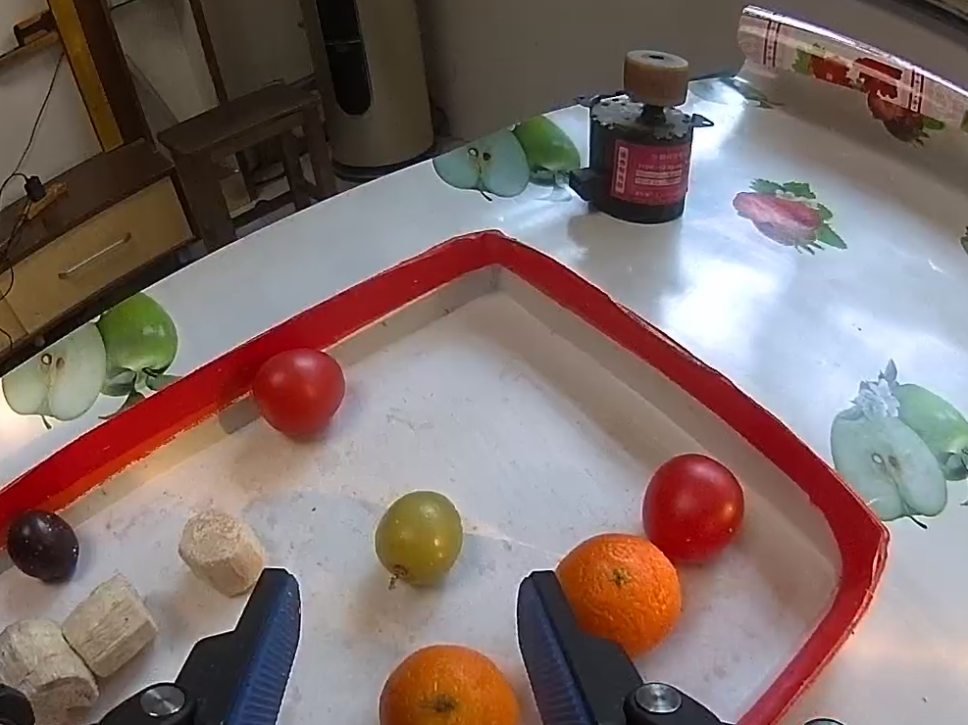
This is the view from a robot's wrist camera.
The distance from the dark plum at pixel (43,545) to the fruit-print tablecloth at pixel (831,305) is 0.362 m.
The green fruit at pixel (419,540) and the orange at pixel (448,711) sit about 0.054 m from each other.
The green fruit appears at a camera distance of 0.171 m.
The red-rimmed white tray is at a depth of 0.149 m.
